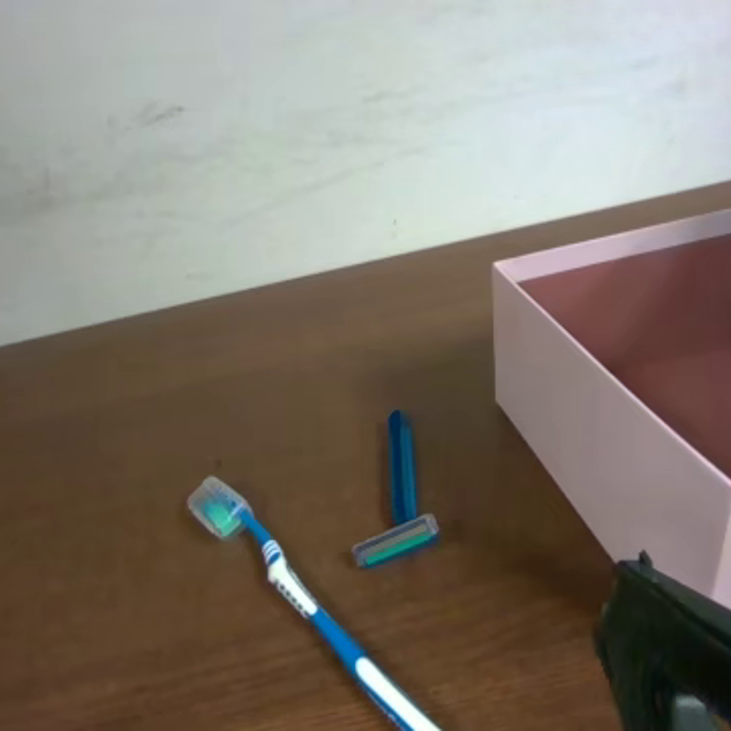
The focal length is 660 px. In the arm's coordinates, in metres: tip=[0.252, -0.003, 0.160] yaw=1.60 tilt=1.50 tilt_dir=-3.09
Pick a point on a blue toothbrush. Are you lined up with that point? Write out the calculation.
Blue toothbrush: at (220, 508)
Where the gripper would land if lowered vertically: below the picture
Error right in the picture ~ -0.068 m
Error up in the picture ~ 0.202 m
Picture right, in the arm's axes = (cos(yaw), sin(yaw)) = (cos(1.60), sin(1.60)) = (-0.029, 1.000)
Picture up, in the arm's axes = (-sin(yaw), cos(yaw)) = (-1.000, -0.029)
Move = error right * picture right + error up * picture up = -0.068 * (-0.029, 1.000) + 0.202 * (-1.000, -0.029) = (-0.200, -0.074) m
New position = tip + move = (0.252, -0.003) + (-0.200, -0.074) = (0.052, -0.077) m
Length of the move = sqrt((-0.200)**2 + (-0.074)**2) = 0.213 m
Lined up (within 0.02 m)? 0.213 >= 0.02, so no
